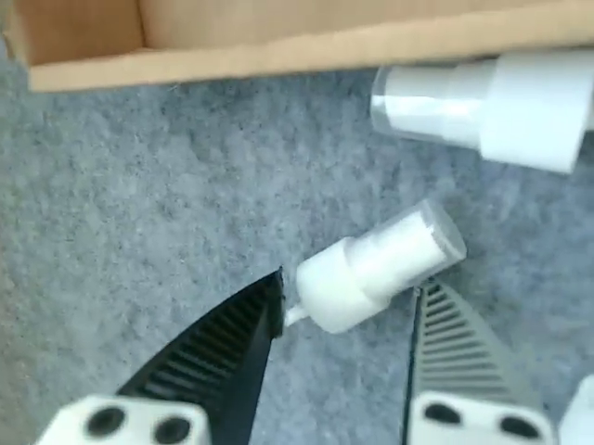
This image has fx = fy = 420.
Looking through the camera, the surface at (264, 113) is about 12.0 centimeters away.
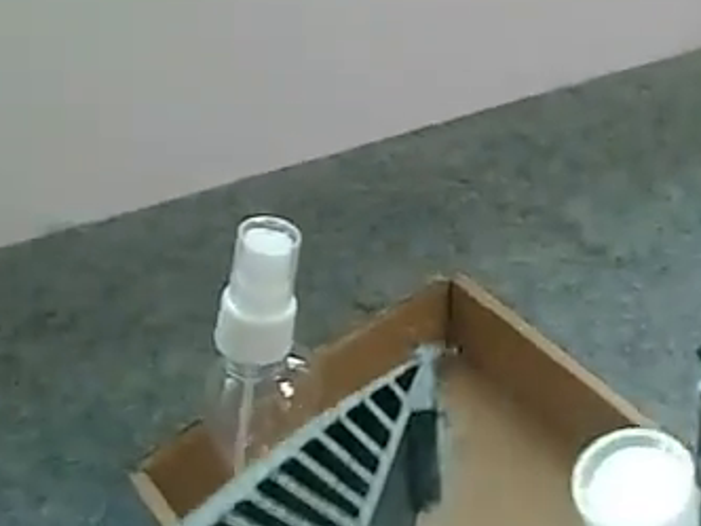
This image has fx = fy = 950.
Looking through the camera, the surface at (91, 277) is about 49.1 centimeters away.
